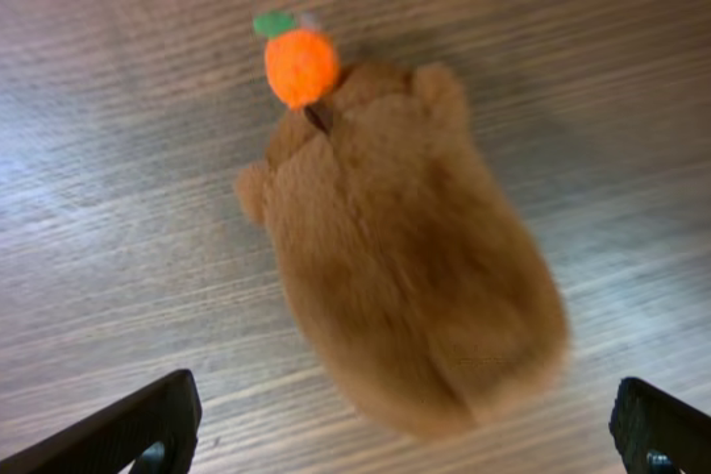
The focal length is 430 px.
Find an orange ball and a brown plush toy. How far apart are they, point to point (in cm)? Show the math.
Orange ball: pixel (302, 58), depth ≈ 11.6 cm
Brown plush toy: pixel (421, 294), depth ≈ 9.8 cm
Difference in the image plane ≈ 7.0 cm
Depth difference = 11.6 - 9.8 = 1.8 cm
Distance = √(difference in the image plane² + depth difference²) = √(7.0² + 1.8²) = 7.2 cm
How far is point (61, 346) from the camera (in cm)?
17.9
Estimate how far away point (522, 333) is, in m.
0.11
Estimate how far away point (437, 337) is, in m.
0.10
